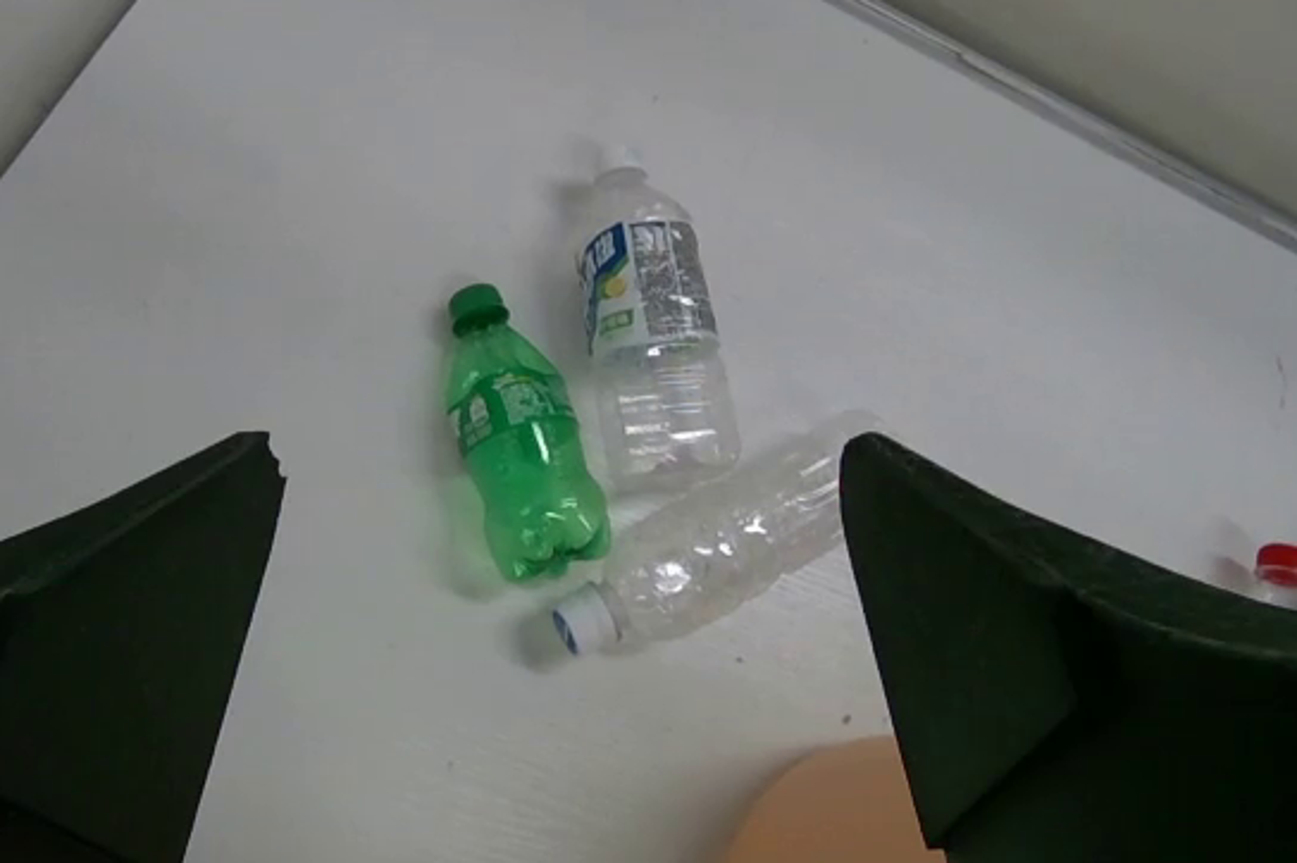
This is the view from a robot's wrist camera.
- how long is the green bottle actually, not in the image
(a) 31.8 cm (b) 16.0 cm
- b
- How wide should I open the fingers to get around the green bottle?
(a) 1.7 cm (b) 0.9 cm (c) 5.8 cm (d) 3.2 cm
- c
